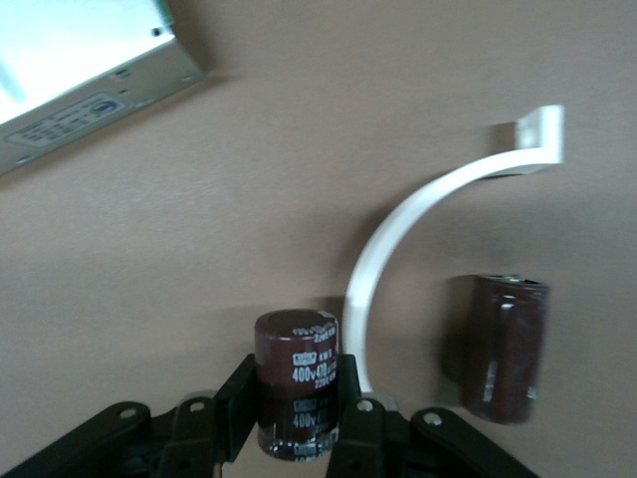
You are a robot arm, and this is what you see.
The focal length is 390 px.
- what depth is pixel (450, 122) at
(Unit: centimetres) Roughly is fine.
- approximately 18 cm
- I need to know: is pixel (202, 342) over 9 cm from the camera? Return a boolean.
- true
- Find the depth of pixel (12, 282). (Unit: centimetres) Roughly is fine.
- approximately 19 cm
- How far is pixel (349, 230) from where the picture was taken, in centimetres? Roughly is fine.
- approximately 19 cm
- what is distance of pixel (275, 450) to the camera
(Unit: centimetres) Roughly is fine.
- approximately 13 cm
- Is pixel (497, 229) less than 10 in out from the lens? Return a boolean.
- true
